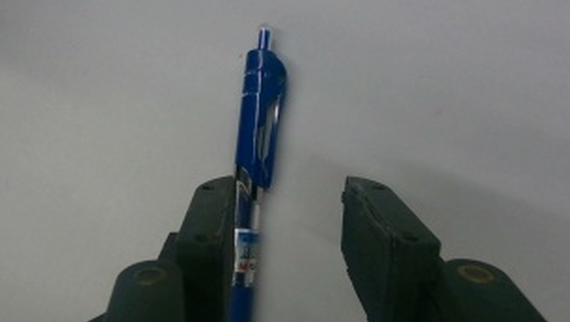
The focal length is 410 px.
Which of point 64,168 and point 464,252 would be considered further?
point 64,168

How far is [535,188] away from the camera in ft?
0.439

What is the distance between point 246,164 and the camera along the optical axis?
0.481 feet

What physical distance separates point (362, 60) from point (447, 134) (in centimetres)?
4.0

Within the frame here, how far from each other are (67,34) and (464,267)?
7.43 inches

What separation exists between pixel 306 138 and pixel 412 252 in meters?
0.084

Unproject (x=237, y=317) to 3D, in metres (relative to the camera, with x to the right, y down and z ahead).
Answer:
(-0.017, 0.056, 0.140)

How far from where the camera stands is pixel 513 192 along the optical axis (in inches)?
5.31

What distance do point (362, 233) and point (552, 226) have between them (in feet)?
0.260

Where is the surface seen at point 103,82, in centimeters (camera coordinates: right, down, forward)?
(-8.0, -3.4, 17.5)

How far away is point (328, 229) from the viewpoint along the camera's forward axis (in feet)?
0.474

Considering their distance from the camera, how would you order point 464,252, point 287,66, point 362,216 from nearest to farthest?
point 362,216
point 464,252
point 287,66

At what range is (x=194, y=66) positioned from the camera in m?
0.166

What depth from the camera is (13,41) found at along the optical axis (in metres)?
0.189

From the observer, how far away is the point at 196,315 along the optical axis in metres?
0.073

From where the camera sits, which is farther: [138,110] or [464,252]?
[138,110]

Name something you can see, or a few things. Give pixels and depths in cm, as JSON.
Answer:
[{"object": "blue pen", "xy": [257, 138], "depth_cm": 14.7}]

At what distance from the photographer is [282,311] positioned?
0.143 m
